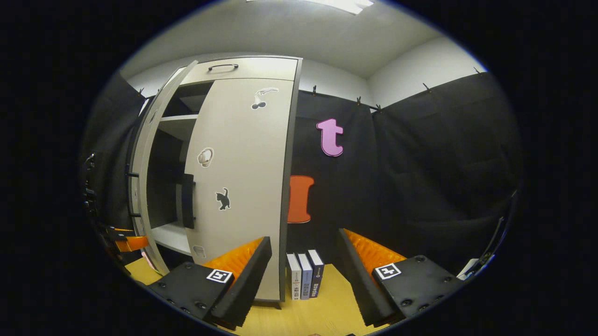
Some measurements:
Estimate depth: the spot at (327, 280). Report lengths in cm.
approximately 63.4 cm

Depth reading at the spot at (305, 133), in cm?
approximately 97.6 cm

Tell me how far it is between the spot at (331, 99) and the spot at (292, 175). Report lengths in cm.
approximately 78.2 cm

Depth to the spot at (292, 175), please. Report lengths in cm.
approximately 91.1 cm

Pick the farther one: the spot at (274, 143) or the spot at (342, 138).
the spot at (342, 138)

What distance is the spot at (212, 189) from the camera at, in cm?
approximately 29.9 cm

